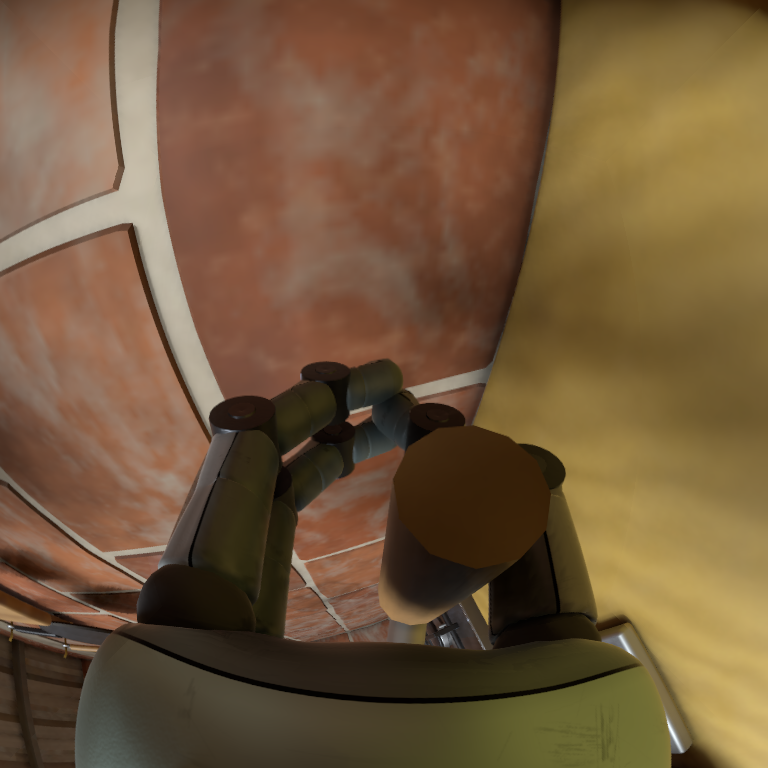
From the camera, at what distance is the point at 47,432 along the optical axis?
0.133 m

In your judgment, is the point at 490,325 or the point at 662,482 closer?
the point at 662,482

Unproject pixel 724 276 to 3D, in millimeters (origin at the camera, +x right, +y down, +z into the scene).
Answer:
(130, -41, 72)

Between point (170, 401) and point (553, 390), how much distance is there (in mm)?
230

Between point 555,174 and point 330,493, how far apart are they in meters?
0.304

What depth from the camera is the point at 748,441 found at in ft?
0.232

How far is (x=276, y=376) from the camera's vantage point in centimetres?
18.5

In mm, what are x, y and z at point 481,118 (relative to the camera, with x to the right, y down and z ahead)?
(49, -133, 122)

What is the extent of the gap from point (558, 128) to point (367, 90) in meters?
0.102

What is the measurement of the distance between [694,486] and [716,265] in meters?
0.096

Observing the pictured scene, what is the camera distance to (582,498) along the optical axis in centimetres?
17.2

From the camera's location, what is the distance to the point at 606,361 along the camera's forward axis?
0.466ft

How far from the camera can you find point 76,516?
0.187 meters

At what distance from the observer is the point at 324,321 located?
0.173 meters

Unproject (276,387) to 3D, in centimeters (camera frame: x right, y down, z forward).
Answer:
(-6.4, 0.2, 19.0)

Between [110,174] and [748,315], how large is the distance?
0.838 ft

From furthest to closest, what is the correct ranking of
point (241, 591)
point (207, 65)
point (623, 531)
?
point (623, 531) > point (207, 65) > point (241, 591)

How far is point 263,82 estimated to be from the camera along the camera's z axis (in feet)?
0.276

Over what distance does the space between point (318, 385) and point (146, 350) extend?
0.373 feet

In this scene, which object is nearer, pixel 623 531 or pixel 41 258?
pixel 41 258

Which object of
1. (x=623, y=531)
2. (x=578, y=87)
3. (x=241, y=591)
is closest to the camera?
(x=241, y=591)

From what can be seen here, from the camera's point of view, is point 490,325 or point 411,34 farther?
point 490,325

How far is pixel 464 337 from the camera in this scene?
22.2 centimetres
